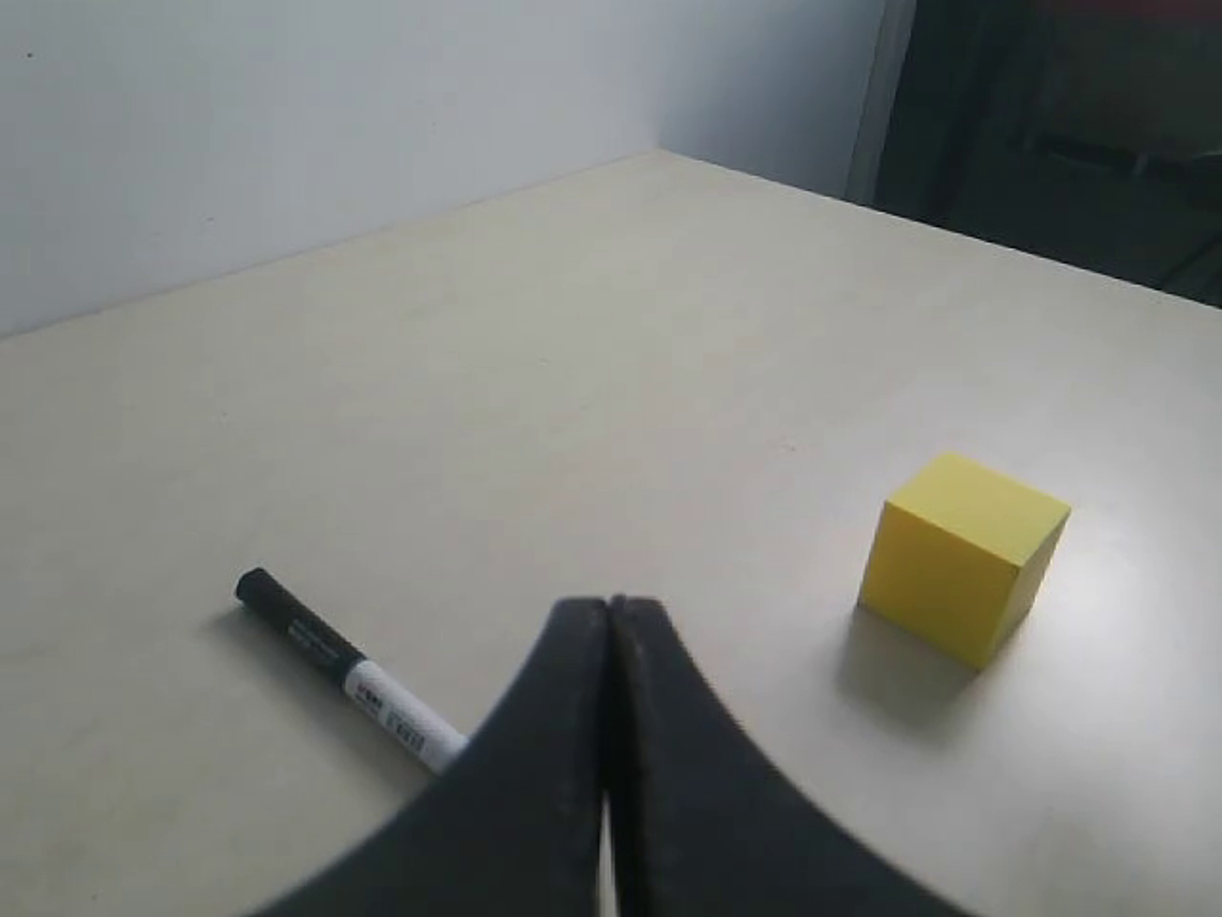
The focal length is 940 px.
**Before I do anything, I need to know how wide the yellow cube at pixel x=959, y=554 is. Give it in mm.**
About 72 mm.

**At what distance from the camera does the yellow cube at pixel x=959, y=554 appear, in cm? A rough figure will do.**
About 38 cm.

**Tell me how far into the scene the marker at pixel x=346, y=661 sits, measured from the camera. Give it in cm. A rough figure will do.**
About 37 cm.

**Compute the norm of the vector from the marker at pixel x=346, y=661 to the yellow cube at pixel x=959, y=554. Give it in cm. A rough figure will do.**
About 25 cm.

